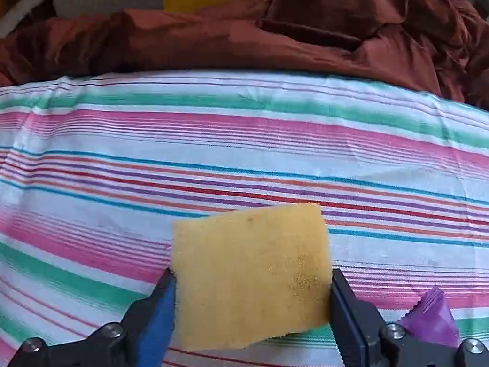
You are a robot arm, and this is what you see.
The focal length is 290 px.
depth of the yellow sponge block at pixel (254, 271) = 10.8 centimetres
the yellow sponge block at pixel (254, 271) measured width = 6.1 centimetres
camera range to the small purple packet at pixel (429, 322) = 10.4 centimetres
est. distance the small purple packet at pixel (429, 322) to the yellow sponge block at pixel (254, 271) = 8.5 centimetres
